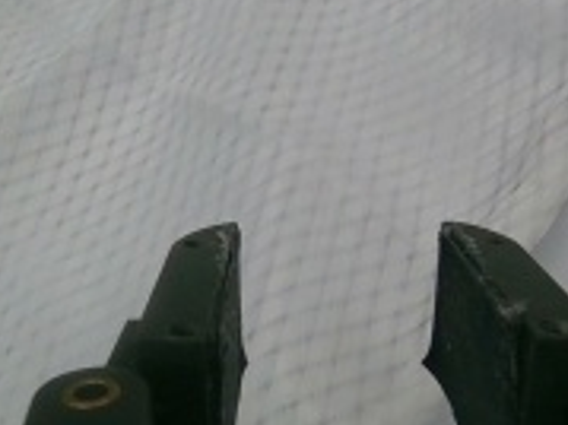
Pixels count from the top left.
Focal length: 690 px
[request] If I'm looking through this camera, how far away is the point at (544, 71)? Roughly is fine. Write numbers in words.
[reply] eighteen centimetres
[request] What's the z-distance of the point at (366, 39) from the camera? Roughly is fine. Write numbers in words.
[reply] twenty centimetres
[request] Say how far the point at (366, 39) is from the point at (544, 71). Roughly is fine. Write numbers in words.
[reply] five centimetres
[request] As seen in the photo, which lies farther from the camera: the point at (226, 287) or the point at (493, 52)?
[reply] the point at (493, 52)
